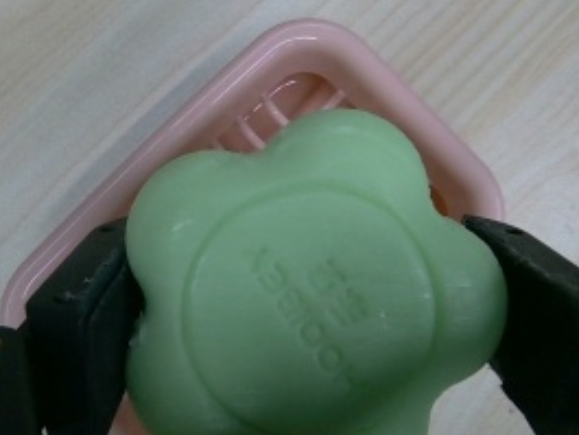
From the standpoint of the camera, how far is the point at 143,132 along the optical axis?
15.0cm

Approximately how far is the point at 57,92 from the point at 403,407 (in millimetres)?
137

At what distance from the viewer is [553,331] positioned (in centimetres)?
7.4

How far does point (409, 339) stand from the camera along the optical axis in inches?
2.84

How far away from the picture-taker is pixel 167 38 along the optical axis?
0.498ft

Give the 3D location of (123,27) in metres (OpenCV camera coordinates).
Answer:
(-0.054, -0.062, 0.151)

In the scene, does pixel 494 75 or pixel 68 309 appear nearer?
pixel 68 309

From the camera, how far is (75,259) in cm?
7.5

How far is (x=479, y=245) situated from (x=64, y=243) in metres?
0.097

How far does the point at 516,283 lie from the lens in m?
0.082

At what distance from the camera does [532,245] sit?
8.5 centimetres

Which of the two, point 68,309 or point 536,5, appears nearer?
point 68,309

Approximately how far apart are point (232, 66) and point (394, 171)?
66mm

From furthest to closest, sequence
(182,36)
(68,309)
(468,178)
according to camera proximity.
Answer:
(182,36)
(468,178)
(68,309)

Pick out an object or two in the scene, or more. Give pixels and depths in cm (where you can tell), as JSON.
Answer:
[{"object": "pink plastic slatted soap dish", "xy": [143, 167]}, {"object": "green flower-shaped soap bar", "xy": [313, 304], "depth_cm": 7.1}]

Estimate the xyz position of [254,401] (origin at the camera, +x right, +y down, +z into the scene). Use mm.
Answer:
(-5, 28, 72)

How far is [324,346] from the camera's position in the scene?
0.234ft
